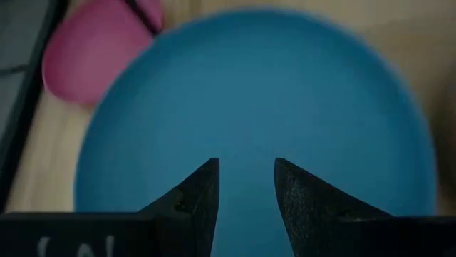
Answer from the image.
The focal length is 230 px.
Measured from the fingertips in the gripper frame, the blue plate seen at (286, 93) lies 0.033 metres right, 0.022 metres up and 0.080 metres forward.
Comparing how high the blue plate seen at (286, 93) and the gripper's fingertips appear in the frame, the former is higher.
